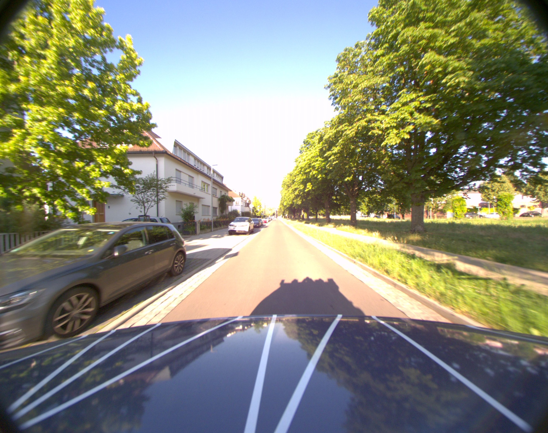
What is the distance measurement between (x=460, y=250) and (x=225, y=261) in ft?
29.8

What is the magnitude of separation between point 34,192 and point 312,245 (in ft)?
38.2

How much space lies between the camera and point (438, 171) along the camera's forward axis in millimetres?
10724

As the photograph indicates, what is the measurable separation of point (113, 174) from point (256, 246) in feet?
23.5

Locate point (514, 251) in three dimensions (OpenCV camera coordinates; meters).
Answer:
(8.24, 1.14, 6.62)

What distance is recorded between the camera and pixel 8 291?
2.25 meters

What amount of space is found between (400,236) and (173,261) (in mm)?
12579

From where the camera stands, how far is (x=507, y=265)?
17.7ft

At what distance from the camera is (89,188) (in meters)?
7.42

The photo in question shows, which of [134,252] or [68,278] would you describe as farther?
[134,252]

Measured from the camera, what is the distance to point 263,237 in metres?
16.4

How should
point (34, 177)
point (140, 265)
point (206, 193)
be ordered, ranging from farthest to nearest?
point (206, 193)
point (34, 177)
point (140, 265)

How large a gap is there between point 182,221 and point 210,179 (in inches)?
382

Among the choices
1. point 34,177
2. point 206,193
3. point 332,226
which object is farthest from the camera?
point 206,193

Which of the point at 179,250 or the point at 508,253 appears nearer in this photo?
the point at 179,250

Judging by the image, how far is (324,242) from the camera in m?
11.8

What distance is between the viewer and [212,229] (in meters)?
20.2

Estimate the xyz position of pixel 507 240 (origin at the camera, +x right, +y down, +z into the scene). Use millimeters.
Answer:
(11404, 1065, 9462)

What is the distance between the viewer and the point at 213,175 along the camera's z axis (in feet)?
107

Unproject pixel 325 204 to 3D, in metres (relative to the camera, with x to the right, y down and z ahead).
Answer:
(8.13, -2.33, 31.24)

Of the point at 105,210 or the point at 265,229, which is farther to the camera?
the point at 265,229

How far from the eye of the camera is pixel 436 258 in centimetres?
700

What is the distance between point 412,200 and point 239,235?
1339cm
